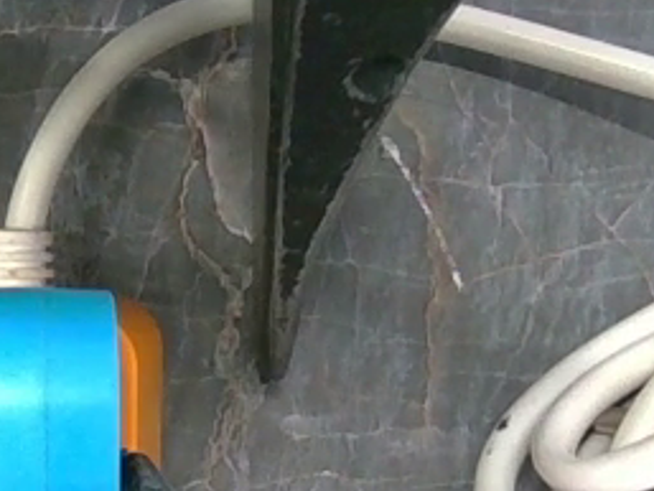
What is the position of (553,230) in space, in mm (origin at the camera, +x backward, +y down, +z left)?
(-226, -2, -41)

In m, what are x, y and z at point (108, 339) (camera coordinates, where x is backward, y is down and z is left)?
(-0.118, 0.010, 0.024)

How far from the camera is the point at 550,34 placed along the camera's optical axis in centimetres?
22.0

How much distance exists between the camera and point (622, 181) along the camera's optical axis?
22.9 centimetres

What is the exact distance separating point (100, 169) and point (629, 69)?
9.7 cm

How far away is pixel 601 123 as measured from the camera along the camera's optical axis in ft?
0.752

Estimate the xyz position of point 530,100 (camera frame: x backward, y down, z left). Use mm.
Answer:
(-228, -27, -37)

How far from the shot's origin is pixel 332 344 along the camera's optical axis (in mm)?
219

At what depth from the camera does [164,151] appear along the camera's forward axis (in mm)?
219

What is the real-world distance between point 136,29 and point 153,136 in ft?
0.086

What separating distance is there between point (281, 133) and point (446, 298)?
76 mm

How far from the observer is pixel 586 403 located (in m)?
0.202

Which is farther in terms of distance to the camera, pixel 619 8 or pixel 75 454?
pixel 619 8

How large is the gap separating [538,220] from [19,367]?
5.27 inches

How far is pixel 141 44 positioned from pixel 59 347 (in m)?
0.096

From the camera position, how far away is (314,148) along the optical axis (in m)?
0.158

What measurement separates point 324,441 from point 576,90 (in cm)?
8.2

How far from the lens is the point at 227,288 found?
0.218 metres

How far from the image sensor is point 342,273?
0.724ft
